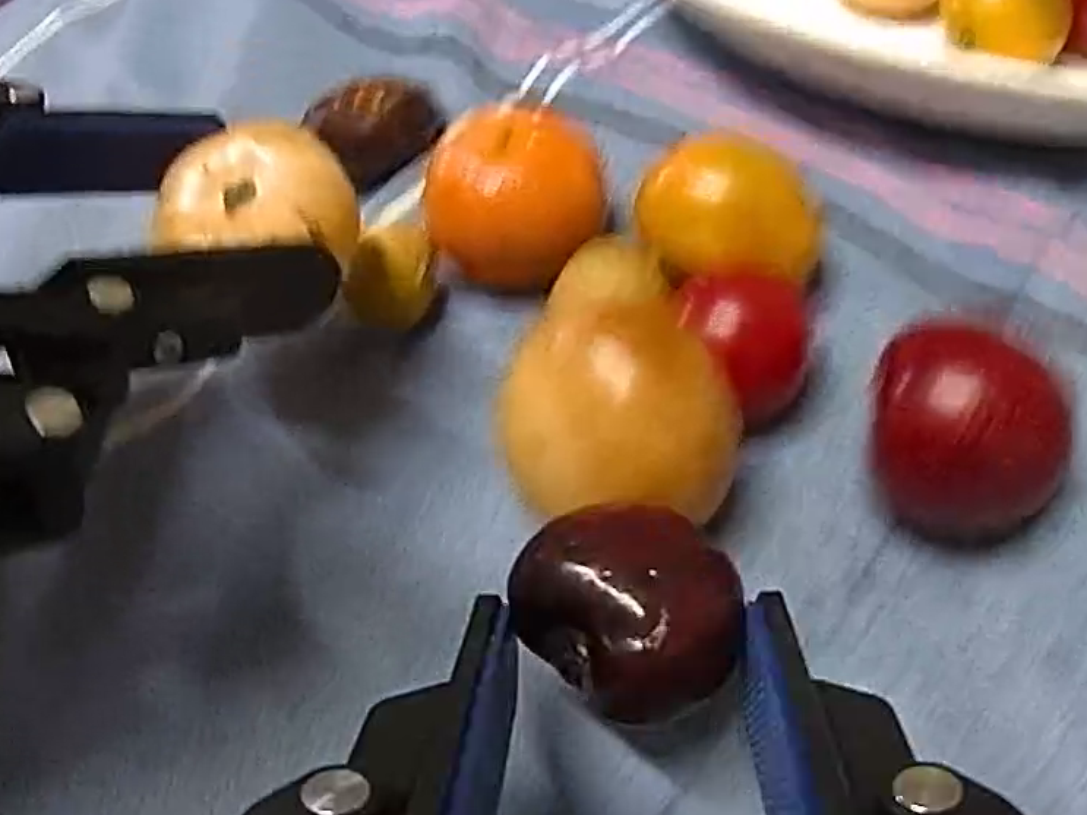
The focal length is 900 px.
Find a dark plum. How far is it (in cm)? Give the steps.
Location: (629, 610)
Edges: (547, 523), (719, 691)
Apparent span = √((719 - 547)² + (691 - 523)²) = 240 px
Real span ≈ 3.2 cm
Distance = focal length × real span / apparent span = 900 × 3.2 / 240 = 12.0 cm
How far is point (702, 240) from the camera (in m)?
0.184
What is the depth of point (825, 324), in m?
0.193
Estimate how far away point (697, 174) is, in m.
0.186
